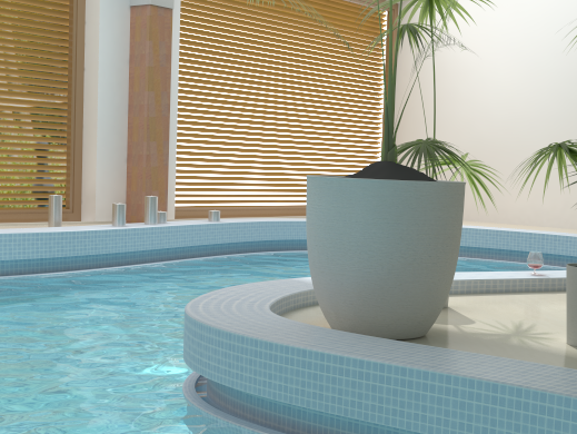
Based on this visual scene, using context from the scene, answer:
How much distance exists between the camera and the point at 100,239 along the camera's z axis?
325 inches

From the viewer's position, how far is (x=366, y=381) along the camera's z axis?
10.3 ft

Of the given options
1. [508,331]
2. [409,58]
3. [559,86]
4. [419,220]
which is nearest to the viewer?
[419,220]

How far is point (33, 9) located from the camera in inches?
392

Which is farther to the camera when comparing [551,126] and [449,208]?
[551,126]

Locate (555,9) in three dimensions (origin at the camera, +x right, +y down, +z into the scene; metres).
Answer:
(3.41, -2.65, 12.43)

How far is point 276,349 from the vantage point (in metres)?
3.40

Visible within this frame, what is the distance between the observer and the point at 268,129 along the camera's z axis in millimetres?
12567

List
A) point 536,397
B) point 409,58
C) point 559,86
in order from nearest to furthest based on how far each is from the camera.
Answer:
point 536,397, point 559,86, point 409,58

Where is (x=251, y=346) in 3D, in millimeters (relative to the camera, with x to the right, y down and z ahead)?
(-128, 457, 3489)

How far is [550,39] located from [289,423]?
1004 centimetres

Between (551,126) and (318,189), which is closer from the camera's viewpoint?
(318,189)

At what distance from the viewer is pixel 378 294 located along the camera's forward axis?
3816 mm

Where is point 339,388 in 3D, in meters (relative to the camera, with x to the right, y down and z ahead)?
(0.17, 0.56, 3.21)

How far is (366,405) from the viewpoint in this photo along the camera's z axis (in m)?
3.15

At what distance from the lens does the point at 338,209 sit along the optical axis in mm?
3829

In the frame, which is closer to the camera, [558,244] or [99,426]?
[99,426]

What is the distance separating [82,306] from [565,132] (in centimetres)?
792

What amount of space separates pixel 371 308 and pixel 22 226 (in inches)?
242

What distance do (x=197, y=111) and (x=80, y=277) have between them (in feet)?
14.1

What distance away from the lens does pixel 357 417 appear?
317cm

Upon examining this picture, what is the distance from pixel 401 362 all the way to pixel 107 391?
4.82 feet

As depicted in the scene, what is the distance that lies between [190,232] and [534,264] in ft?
13.8
